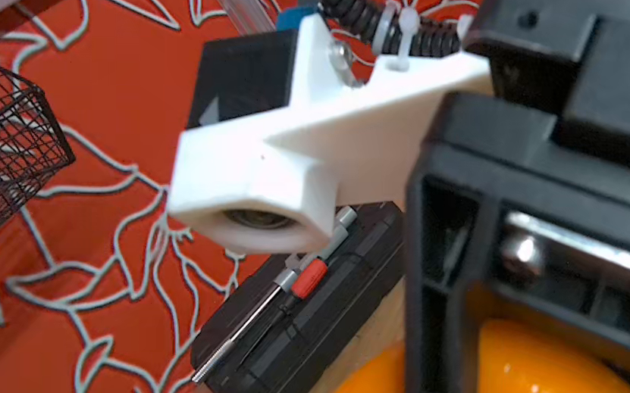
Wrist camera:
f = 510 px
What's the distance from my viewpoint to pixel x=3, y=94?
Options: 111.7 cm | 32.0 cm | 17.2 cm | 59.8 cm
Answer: 59.8 cm
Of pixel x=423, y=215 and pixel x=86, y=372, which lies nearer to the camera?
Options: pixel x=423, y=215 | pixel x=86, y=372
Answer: pixel x=423, y=215
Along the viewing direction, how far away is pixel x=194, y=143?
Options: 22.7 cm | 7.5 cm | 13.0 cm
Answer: 13.0 cm
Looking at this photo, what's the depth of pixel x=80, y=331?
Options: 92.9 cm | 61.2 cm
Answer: 61.2 cm
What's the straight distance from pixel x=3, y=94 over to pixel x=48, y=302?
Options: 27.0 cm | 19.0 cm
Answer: 19.0 cm
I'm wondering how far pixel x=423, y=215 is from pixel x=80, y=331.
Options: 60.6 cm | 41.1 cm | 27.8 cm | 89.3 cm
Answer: 60.6 cm
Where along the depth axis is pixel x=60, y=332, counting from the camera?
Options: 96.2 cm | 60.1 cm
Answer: 60.1 cm
